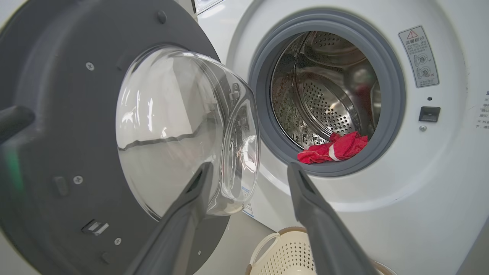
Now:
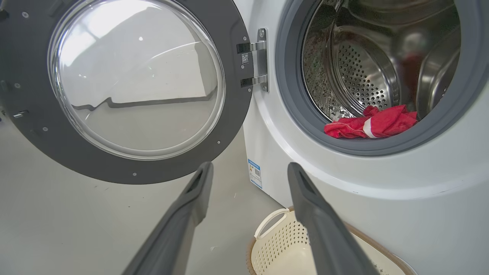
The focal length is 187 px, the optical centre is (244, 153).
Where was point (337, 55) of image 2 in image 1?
[303, 91]
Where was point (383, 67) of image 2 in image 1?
[341, 97]
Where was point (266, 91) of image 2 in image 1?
[247, 129]
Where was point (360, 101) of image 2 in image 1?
[328, 127]
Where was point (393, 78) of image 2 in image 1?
[351, 106]
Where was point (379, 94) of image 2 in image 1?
[343, 119]
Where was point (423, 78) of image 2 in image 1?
[374, 104]
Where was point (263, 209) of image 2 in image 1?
[255, 236]
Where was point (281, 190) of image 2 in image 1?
[270, 216]
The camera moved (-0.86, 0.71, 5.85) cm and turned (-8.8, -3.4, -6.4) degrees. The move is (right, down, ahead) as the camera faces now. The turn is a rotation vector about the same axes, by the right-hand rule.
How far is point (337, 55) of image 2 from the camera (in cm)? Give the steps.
Same point in image 1: (303, 91)
Lens distortion: small
Without the rotation = (303, 91) rotated by (8.8, 3.4, 6.4) degrees = (329, 64)
Shift in y = 64 - 55 = 9 px, too small to triangulate
Depth by eye: about 66.6 cm
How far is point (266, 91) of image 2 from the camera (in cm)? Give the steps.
Same point in image 1: (247, 129)
Lens distortion: small
Without the rotation = (247, 129) rotated by (8.8, 3.4, 6.4) degrees = (263, 100)
Shift in y = 100 - 91 = 9 px, too small to triangulate
Depth by eye: about 49.2 cm
